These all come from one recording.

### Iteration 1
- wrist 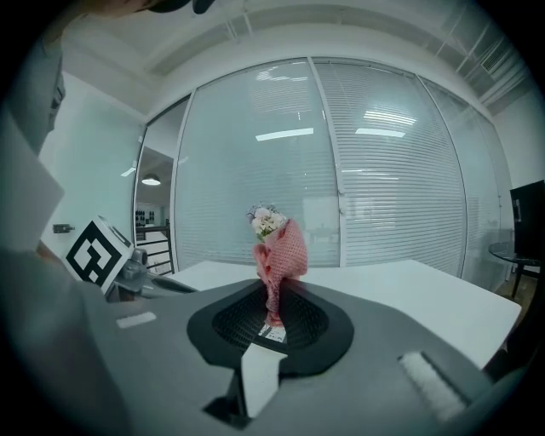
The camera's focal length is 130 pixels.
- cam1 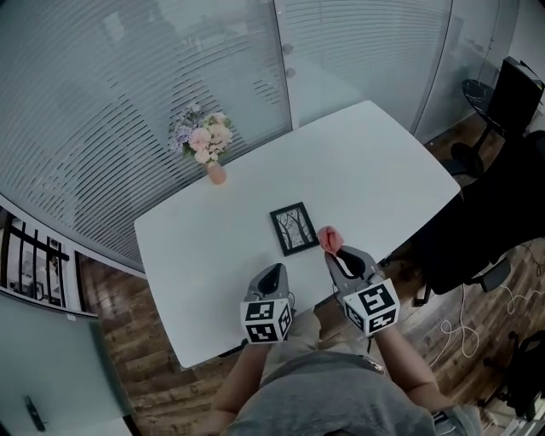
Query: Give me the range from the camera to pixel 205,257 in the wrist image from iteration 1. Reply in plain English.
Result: Somewhere near 744 millimeters.
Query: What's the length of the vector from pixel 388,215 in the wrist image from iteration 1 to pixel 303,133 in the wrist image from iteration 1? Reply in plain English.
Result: It comes to 623 millimeters.

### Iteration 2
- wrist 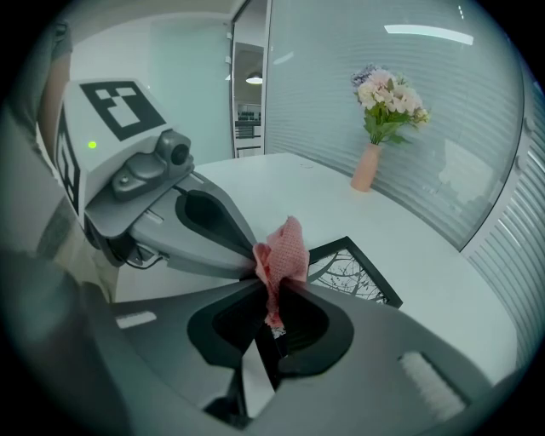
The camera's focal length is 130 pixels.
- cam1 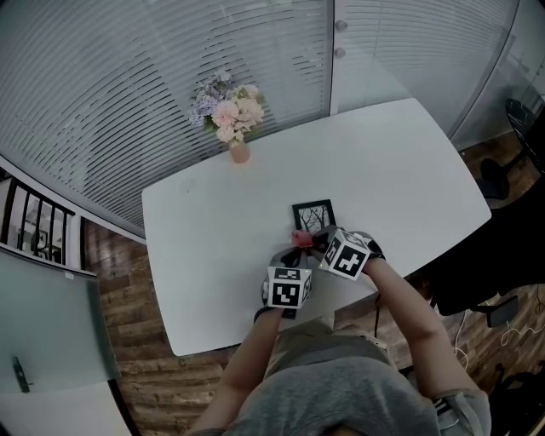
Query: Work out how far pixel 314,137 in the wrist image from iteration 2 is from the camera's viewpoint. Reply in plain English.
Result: 495 millimeters from the camera.
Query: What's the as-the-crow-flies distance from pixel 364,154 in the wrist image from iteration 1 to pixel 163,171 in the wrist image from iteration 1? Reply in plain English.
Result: Roughly 3253 millimeters in a straight line.
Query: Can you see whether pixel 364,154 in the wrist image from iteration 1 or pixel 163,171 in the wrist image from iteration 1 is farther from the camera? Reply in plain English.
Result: Pixel 163,171 in the wrist image from iteration 1, it's more distant.
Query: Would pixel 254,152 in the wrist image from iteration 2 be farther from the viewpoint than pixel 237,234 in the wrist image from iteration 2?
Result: yep
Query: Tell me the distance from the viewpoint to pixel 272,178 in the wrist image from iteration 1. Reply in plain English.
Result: Its depth is about 662 millimeters.
